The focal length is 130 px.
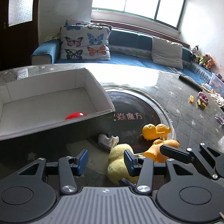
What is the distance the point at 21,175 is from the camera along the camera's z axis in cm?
5.9

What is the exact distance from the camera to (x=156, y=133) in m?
0.285

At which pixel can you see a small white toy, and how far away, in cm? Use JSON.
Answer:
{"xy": [108, 140], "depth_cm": 25.2}

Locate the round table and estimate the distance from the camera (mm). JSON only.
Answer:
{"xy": [182, 96], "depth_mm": 496}

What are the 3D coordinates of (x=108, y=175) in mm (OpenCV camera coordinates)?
(-5, 101, 187)

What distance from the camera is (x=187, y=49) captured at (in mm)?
1923

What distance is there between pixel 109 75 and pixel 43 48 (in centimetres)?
99.3

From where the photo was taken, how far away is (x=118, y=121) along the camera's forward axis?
327 mm

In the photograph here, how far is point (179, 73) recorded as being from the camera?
66.32 inches

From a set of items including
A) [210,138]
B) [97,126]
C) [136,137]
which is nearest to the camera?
[97,126]

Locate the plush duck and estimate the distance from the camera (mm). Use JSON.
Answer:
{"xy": [117, 162], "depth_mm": 192}

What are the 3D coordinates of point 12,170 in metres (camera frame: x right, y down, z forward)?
(-0.196, 0.113, 0.175)

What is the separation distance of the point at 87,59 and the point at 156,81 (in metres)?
1.108

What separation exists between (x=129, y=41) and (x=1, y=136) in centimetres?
193.7

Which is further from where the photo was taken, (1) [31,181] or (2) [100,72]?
(2) [100,72]

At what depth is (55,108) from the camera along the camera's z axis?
30.9cm

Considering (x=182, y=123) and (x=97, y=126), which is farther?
(x=182, y=123)

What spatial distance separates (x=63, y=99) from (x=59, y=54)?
50.68 inches

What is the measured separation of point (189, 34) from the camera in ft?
6.637

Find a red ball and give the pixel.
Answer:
(76,115)

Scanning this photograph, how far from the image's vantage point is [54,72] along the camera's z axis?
31.4cm
